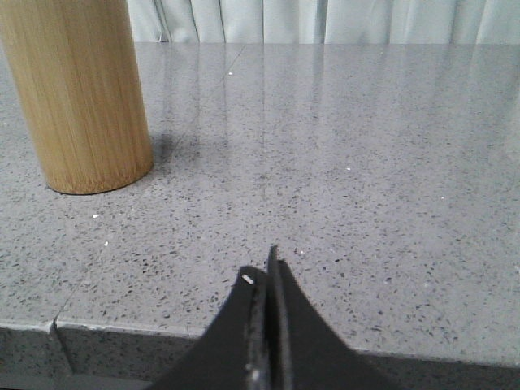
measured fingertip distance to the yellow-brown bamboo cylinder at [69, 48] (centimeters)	20.0
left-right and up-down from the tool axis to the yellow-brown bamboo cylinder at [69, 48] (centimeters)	left: 11.4, up: 6.3
